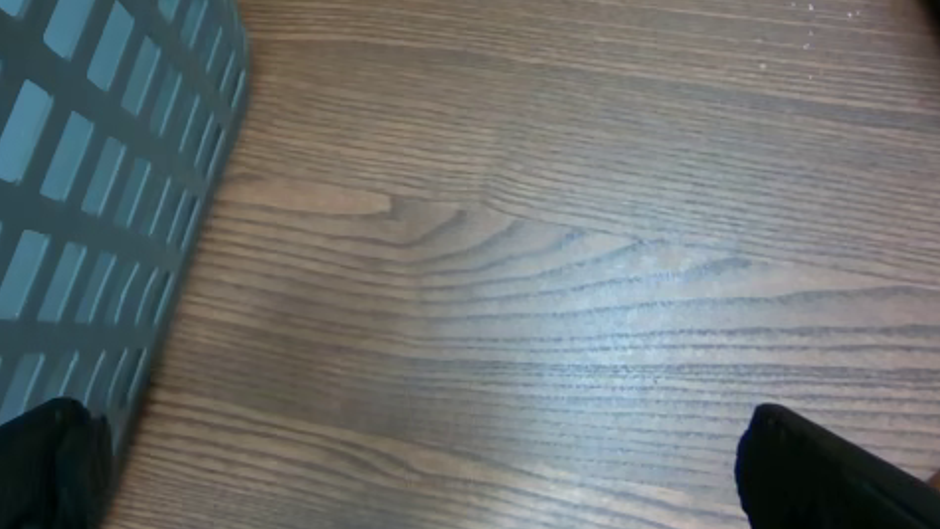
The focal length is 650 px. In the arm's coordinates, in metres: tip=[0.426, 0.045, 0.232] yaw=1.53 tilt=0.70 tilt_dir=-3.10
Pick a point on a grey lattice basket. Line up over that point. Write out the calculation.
Grey lattice basket: pixel (10, 52)
Spot straight below the gripper: (432, 392)
Error right in the image ≈ -0.104 m
Error up in the image ≈ 0.088 m
Image right, in the arm's axes = (cos(yaw), sin(yaw)) = (cos(1.53), sin(1.53)) = (0.041, 0.999)
Image up, in the arm's axes = (-sin(yaw), cos(yaw)) = (-0.999, 0.041)
Move = error right × image right + error up × image up = -0.104 × (0.041, 0.999) + 0.088 × (-0.999, 0.041) = (-0.092, -0.100) m
New position = tip + move = (0.426, 0.045) + (-0.092, -0.100) = (0.334, -0.055) m
Length of the move = √((-0.092)² + (-0.100)²) = 0.136 m
Lined up to begin with (within 0.02 m)? 0.136 ≥ 0.02, so no
